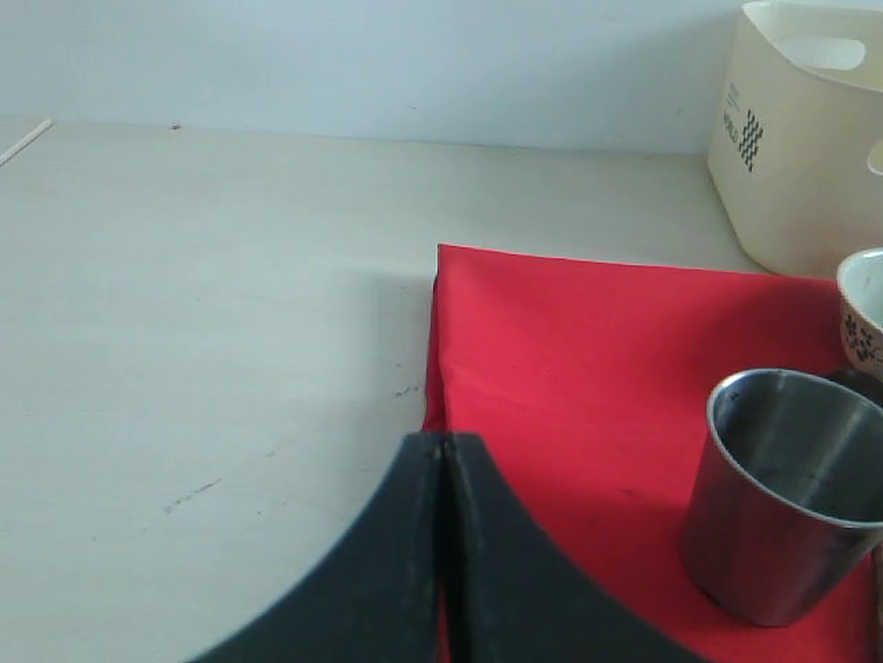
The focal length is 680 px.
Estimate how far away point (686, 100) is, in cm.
63.3
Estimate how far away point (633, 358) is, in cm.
39.6
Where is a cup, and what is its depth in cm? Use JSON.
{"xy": [794, 484], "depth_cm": 29.8}
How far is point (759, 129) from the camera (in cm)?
51.1
